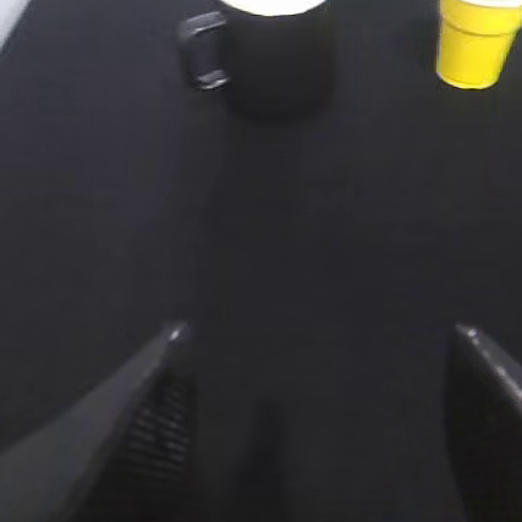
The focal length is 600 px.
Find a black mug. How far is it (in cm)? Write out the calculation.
Location: (273, 26)
Opposite edges: (179, 35), (333, 35)
Apparent size = 333 - 179 = 154 px
True size ≈ 10.6 cm
Distance from the camera = focal length × true size / apparent size = 600 × 10.6 / 154 = 41.3 cm
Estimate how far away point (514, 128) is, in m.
0.43
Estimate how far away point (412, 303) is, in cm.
33.1
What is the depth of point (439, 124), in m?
0.43
